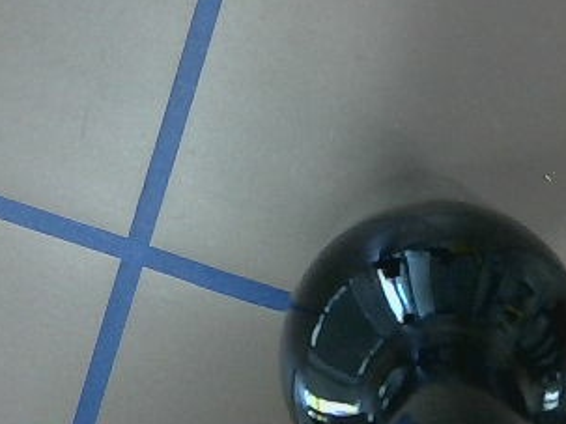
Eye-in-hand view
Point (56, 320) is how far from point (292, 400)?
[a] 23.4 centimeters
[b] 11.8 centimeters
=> a
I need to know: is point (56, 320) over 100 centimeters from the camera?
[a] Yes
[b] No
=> b
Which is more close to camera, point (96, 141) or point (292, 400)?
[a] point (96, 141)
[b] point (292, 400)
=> b
